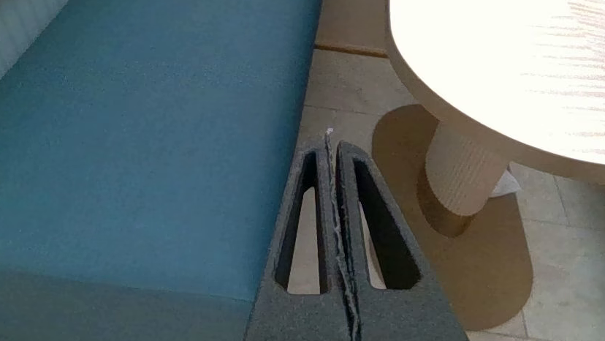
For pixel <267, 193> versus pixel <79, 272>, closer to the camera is pixel <79, 272>.
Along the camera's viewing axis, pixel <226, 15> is 96.7 centimeters out.
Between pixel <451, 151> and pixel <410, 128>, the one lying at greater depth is pixel <410, 128>.
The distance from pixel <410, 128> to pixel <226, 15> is 71.7 centimeters.
